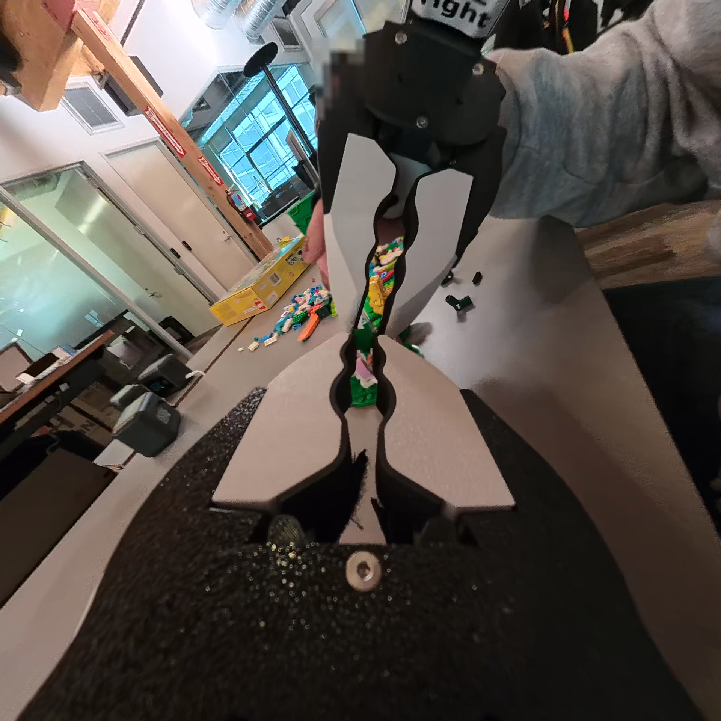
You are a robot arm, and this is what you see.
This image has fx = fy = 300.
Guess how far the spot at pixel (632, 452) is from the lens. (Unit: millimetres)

126 mm

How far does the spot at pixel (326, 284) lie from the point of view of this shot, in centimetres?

21.7 cm

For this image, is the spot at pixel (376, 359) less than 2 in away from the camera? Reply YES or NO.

NO

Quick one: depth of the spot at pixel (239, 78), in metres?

4.405 m

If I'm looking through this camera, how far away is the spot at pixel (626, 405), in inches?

5.5 in

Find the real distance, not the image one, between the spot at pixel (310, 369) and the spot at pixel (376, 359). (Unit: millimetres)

30 mm

